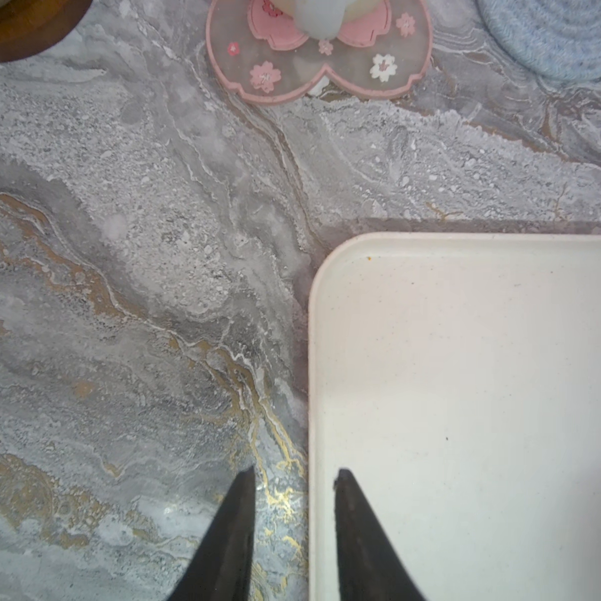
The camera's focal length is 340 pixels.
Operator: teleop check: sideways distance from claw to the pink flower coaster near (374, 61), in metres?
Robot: The lateral shift required before the jaws line up with the pink flower coaster near (374, 61) is 0.045 metres to the right.
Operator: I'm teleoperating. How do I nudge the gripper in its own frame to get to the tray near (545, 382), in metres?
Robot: In the tool frame, the offset from the fingertips to the tray near (545, 382) is 0.133 metres to the right, 0.031 metres down and 0.076 metres forward.
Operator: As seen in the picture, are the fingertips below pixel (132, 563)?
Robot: No.
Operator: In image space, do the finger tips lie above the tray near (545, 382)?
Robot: No.
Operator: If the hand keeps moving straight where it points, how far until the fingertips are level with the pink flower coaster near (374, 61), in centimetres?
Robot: The fingertips would draw even with the pink flower coaster near (374, 61) after a forward move of 15.2 centimetres.
